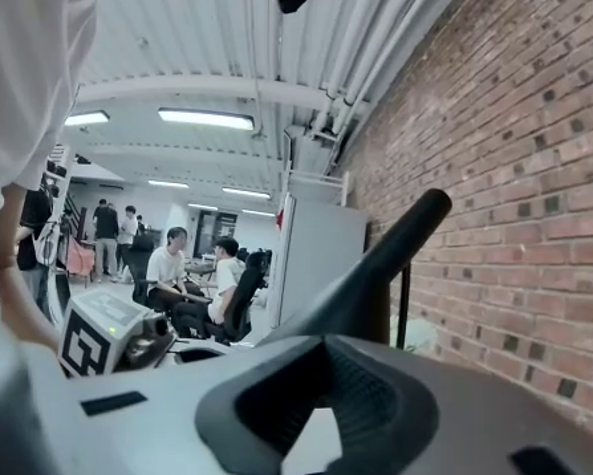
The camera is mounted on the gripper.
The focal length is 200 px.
### Could you tell me how far apart the surface at (244, 106) and the surface at (467, 244) really are?
Around 2.76 m.

### Is the surface at (467, 244) nearer to the point the photo was taken from than the surface at (349, 93)?
yes

### what is distance between the surface at (272, 175) and the surface at (279, 155)
Best guess: 0.46 m.

### Who is nearer to the camera, the surface at (269, 201) or the surface at (279, 155)?
the surface at (279, 155)

### Let me check the distance from the surface at (349, 93) to the surface at (305, 260).
Estimated: 1.38 m.

### Say which is nearer to the lens: the surface at (272, 175) or the surface at (305, 260).
The surface at (305, 260) sits closer.

